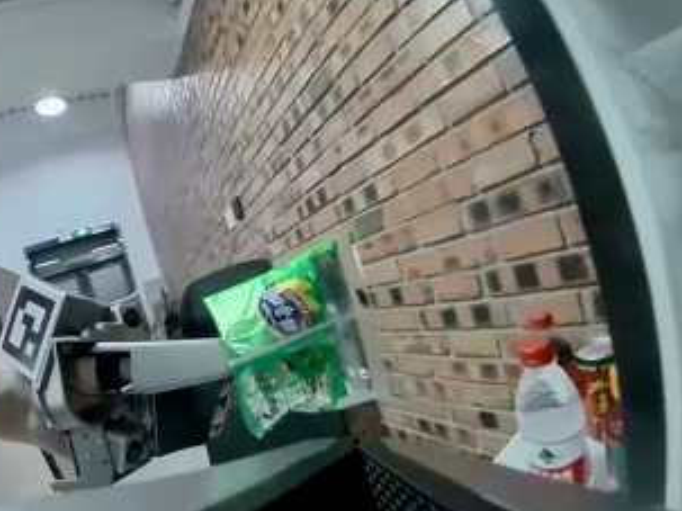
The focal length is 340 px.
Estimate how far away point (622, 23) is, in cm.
14.4
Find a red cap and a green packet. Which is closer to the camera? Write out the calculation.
Red cap: pixel (534, 350), depth ~ 26.5 cm
Green packet: pixel (275, 323), depth ~ 18.4 cm
Comparison: 18.4 < 26.5
Answer: green packet
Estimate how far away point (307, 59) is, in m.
0.779
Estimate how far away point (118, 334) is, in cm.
21.8
